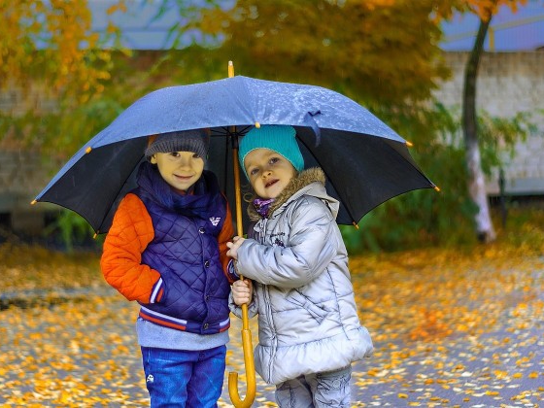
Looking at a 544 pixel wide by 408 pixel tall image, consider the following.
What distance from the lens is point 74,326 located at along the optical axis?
8.28m

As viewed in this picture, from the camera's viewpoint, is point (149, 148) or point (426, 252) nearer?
point (149, 148)

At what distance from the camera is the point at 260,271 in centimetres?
318

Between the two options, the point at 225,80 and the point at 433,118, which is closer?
the point at 225,80

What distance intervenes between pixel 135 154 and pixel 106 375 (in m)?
3.12

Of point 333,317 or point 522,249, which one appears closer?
point 333,317

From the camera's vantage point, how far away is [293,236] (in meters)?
3.29

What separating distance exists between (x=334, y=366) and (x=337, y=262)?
1.39ft

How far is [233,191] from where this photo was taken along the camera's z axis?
3978mm

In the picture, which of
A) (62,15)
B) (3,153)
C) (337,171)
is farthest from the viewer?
(3,153)

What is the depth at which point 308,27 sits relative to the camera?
1027cm

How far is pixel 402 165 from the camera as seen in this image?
143 inches

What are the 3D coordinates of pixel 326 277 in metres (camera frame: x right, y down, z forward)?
(0.22, 0.29, 3.34)

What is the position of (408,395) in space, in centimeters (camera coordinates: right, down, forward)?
(89, 125, 541)

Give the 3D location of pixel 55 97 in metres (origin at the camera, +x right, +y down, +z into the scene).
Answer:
(-3.64, -1.79, 13.93)

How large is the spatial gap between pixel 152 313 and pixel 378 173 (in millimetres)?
1186

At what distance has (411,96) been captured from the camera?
39.3 feet

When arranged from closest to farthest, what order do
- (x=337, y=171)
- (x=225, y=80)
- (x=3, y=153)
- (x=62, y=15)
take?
(x=225, y=80)
(x=337, y=171)
(x=62, y=15)
(x=3, y=153)

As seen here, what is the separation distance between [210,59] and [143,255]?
8.19 meters

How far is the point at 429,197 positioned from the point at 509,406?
778 cm

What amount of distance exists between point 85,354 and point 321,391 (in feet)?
13.4

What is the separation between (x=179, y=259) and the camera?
10.8 ft

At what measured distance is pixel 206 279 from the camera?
10.9 ft
